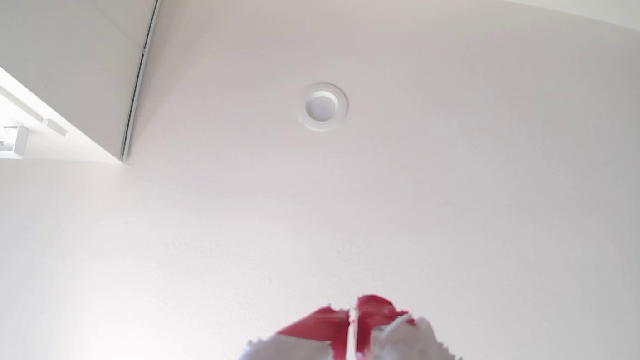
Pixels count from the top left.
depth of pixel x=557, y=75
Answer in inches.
36.0
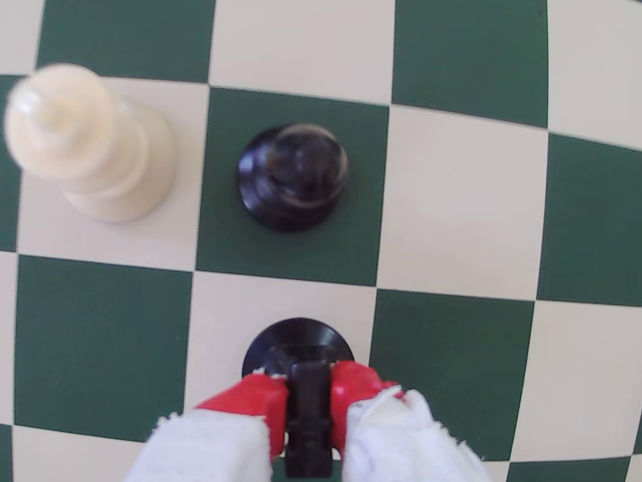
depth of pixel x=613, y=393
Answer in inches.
6.2
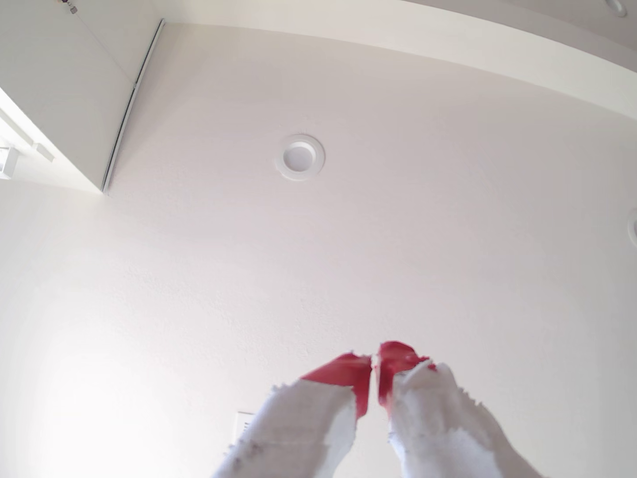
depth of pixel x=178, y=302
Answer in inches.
34.1
